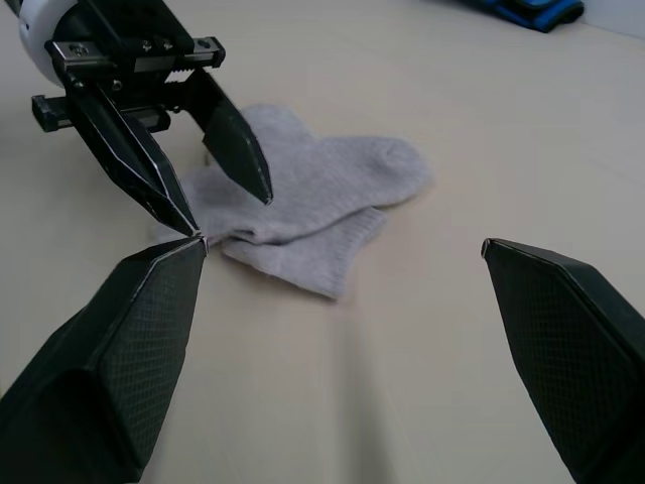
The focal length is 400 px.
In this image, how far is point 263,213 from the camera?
0.227m

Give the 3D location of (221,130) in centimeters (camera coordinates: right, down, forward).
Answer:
(-5.4, -5.7, 20.8)

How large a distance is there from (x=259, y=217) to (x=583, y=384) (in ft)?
0.599

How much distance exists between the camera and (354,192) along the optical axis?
251 millimetres

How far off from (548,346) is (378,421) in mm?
95

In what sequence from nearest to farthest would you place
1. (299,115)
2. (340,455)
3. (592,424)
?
(592,424) → (340,455) → (299,115)

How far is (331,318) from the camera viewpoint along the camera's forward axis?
0.601ft

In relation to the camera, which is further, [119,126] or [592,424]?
[119,126]

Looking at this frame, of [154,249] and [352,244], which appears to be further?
[352,244]

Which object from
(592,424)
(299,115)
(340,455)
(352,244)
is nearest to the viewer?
(592,424)

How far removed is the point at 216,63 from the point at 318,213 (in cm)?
9.9

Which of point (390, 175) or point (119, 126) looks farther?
point (390, 175)

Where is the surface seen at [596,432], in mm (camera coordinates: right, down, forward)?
(43, 30, 61)

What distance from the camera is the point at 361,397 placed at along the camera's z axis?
15.8cm

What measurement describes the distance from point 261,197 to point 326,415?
0.358 ft

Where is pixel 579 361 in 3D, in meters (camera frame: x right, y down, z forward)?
(0.042, 0.020, 0.064)

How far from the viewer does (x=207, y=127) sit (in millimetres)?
216

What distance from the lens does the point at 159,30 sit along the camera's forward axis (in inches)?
7.12

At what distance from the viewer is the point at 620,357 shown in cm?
5.6

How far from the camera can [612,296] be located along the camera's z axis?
65mm

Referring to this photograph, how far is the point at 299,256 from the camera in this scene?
0.677 feet

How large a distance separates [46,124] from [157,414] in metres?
0.149

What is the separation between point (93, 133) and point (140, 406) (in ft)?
0.451
